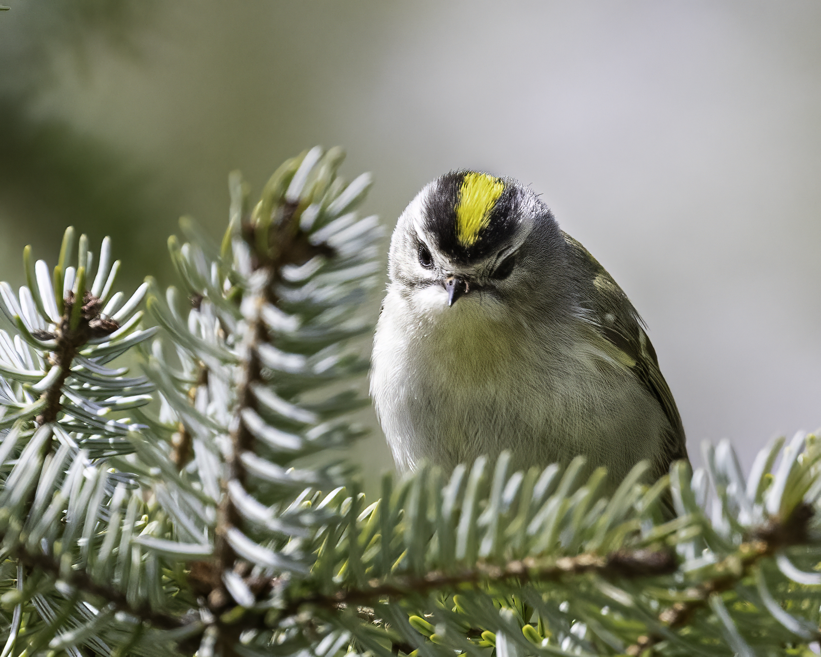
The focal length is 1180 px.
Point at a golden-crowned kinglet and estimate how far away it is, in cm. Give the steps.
Pixel: (511, 341)
Edges: (395, 230), (656, 476)
Size in the image = sqrt((656 - 395)**2 + (476 - 230)**2) = 359 px
Physical size ~ 4.3 cm
Distance = focal length * physical size / size in the image = 1180 * 4.3 / 359 = 14.1 cm
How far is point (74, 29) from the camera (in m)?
0.14
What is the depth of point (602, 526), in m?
0.08
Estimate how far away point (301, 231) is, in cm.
7.8
